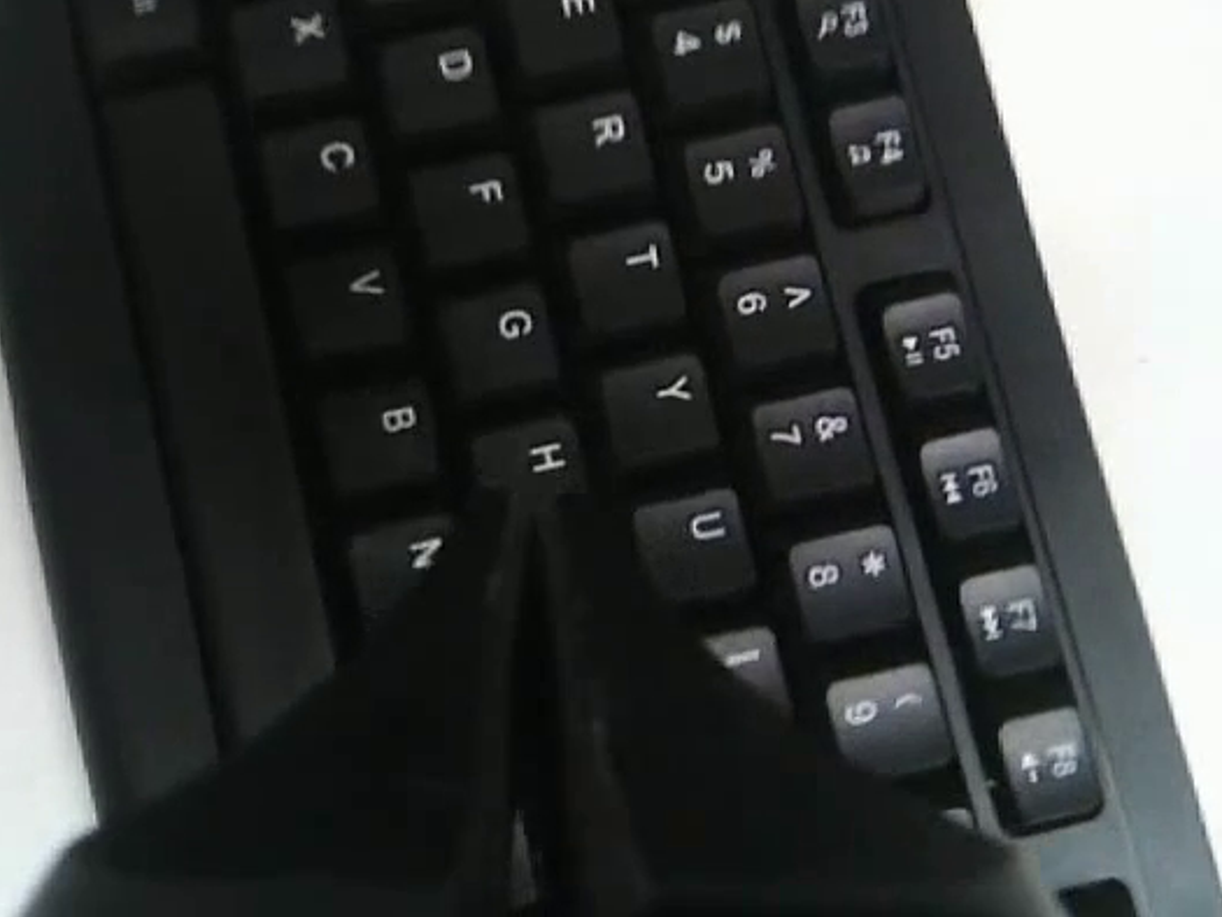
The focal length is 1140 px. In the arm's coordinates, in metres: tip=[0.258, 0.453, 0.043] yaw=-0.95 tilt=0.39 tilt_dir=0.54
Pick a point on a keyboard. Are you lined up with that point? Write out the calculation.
Keyboard: pixel (434, 152)
Where the gripper would land: (515, 576)
Gap right in the image ≈ -0.012 m
Gap up in the image ≈ 0.058 m
Image right, in the arm's axes = (cos(yaw), sin(yaw)) = (cos(-0.95), sin(-0.95)) = (0.582, -0.813)
Image up, in the arm's axes = (-sin(yaw), cos(yaw)) = (0.813, 0.582)
Move = gap right · image right + gap up · image up = -0.012 · (0.582, -0.813) + 0.058 · (0.813, 0.582) = (0.040, 0.044) m
Goal = tip + move = (0.258, 0.453) + (0.040, 0.044) = (0.298, 0.497) m
Length of the move = √(0.040² + 0.044²) = 0.059 m
Lined up (within 0.02 m)? 0.059 ≥ 0.02, so no
